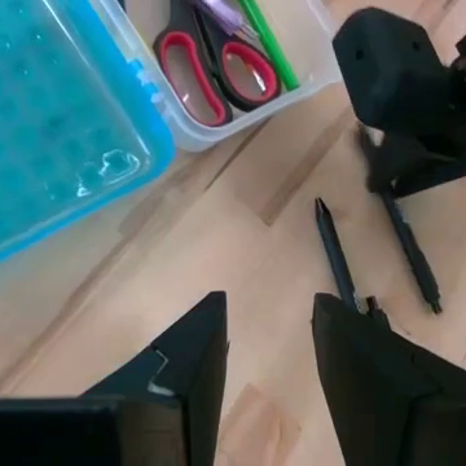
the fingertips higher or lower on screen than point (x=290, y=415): higher
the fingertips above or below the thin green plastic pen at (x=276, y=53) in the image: below
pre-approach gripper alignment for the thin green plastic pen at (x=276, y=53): right 1.8cm / up 7.4cm
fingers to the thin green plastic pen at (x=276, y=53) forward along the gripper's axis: 20.1cm
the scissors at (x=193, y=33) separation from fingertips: 20.5cm
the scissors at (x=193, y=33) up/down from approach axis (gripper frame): up 8.5cm
